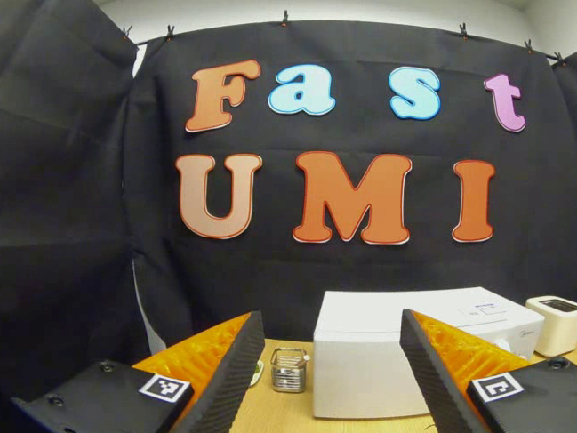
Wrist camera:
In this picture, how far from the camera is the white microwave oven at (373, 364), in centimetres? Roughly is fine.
37 cm
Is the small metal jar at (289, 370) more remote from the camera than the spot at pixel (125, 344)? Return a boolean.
False
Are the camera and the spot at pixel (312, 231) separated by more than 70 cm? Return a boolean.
True
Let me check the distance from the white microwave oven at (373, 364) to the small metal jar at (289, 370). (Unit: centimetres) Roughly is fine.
26 cm
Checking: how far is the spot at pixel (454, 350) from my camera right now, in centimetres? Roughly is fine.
9 cm
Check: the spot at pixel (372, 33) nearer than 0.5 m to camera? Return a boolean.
False
